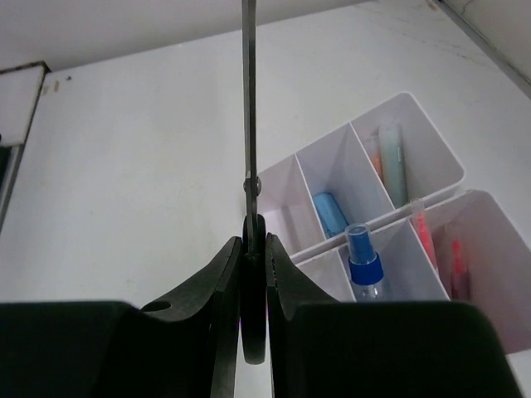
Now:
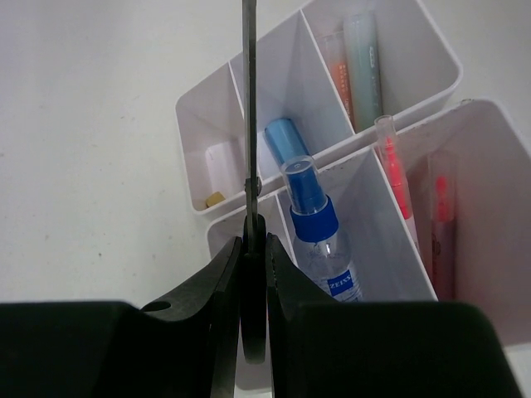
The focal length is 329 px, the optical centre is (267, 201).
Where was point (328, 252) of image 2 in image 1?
[376, 294]
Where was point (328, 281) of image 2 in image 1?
hidden
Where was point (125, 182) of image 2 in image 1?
[194, 238]
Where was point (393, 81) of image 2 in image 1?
[416, 172]
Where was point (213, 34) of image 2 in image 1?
[264, 124]
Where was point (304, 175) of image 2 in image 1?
[361, 236]
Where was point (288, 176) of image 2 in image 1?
[350, 236]
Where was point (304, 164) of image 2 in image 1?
[361, 229]
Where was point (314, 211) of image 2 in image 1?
[367, 262]
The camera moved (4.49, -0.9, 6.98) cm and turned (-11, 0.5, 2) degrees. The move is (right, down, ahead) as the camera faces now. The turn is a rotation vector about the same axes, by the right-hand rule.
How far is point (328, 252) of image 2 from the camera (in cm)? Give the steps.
Same point in image 1: (376, 294)
Lens distortion: small
Corrected for the turn = (376, 294) rotated by (11, -0.5, -2) degrees = (371, 225)
Shift in x = 371 - 328 = 43 px
Pixels from centre = 371 - 267 = 104 px
Depth = (focal length × move right - pixels from centre × move ahead) / shift = (329 × 4.49 - 104 × 6.98) / 43 = (1477.21 - 725.92) / 43 = 751.29 / 43 = 17.5 cm
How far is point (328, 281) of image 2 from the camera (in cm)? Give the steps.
Same point in image 1: hidden, so can't triangulate
Estimated depth ≈ 17.4 cm
